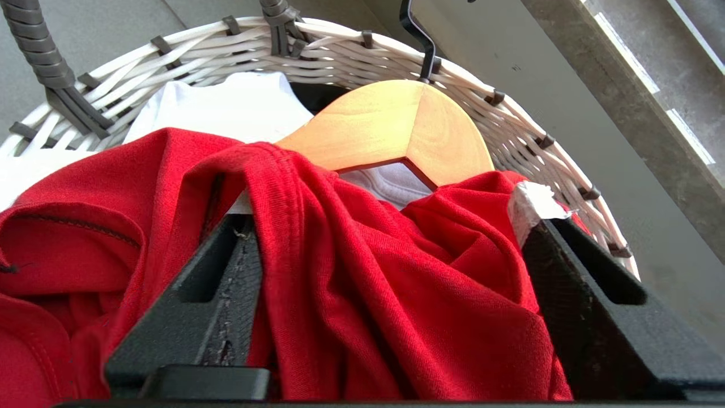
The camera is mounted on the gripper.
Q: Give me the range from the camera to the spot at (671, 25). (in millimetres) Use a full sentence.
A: The estimated depth of the spot at (671, 25) from the camera is 313 mm.
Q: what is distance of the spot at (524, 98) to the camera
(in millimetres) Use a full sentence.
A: The spot at (524, 98) sits 441 mm from the camera.
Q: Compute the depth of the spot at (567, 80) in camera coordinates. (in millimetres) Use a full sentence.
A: From where the picture was taken, the spot at (567, 80) is about 369 mm away.
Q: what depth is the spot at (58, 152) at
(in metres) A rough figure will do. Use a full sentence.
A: Relative to the camera, the spot at (58, 152) sits at a depth of 0.19 m.
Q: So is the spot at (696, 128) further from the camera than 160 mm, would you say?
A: yes
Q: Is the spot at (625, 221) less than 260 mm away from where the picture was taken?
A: no
